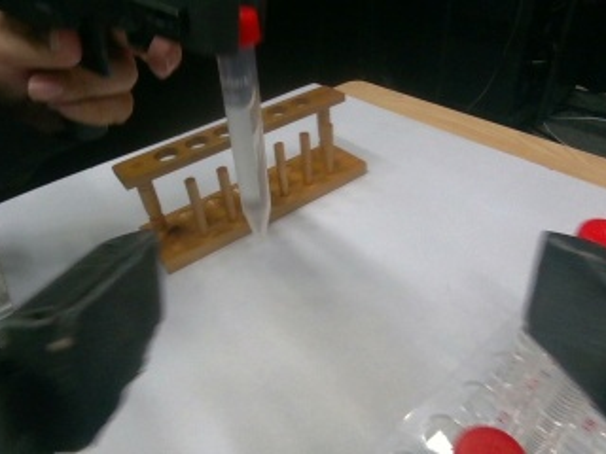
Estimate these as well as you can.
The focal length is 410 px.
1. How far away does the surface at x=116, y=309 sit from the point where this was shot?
6.8 cm
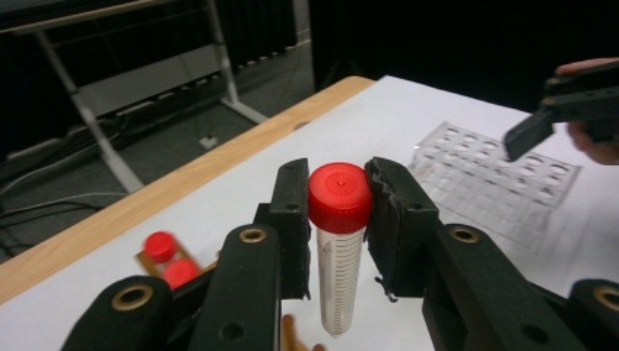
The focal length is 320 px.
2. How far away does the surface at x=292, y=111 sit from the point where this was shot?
66.0 cm
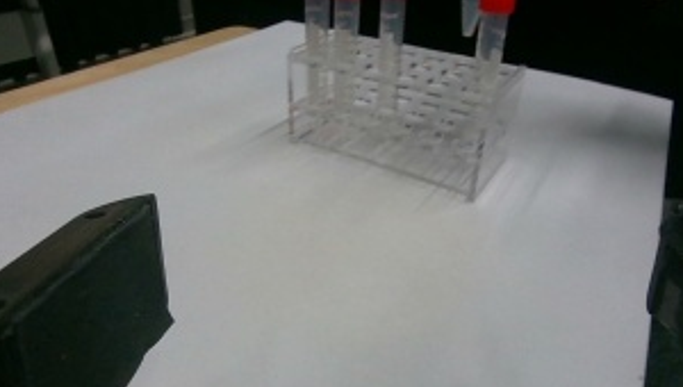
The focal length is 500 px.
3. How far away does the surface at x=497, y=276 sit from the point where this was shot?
26.8 cm
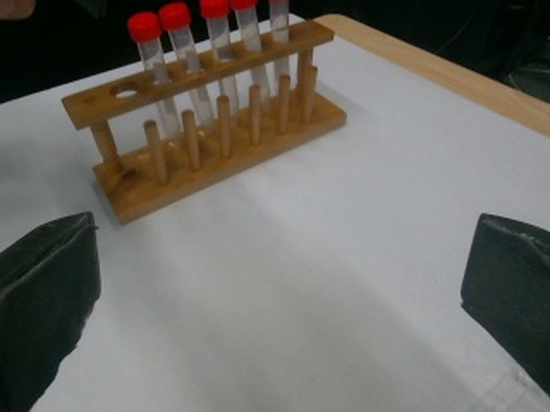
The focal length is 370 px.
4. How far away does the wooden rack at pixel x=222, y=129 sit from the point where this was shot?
30.4 cm
